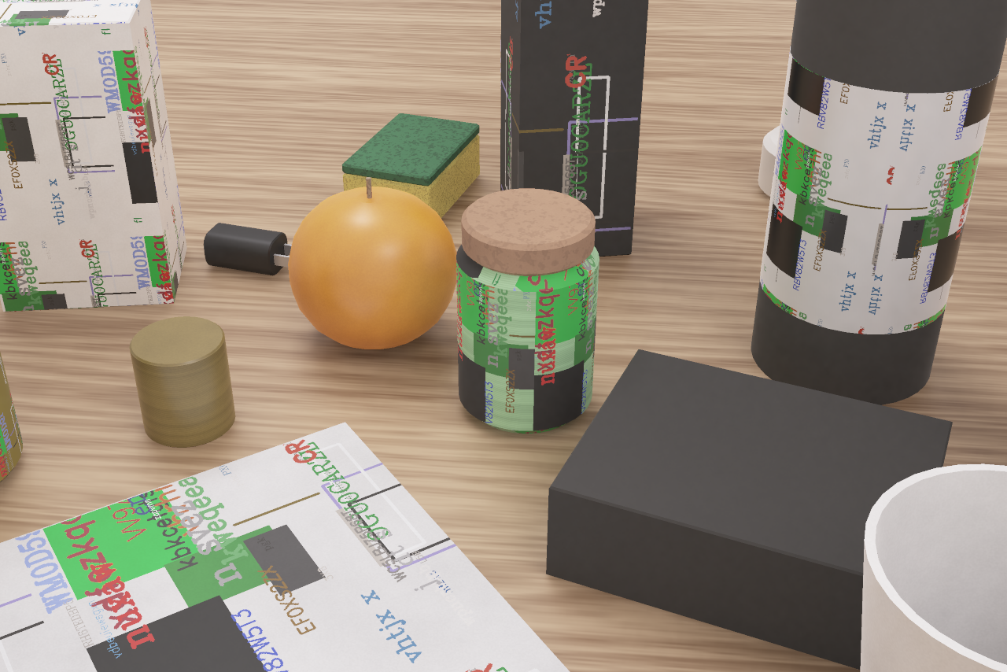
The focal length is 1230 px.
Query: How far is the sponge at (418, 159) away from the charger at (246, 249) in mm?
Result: 121 millimetres
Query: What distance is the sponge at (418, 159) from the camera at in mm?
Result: 732 millimetres
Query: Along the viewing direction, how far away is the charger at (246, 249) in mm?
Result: 675 millimetres
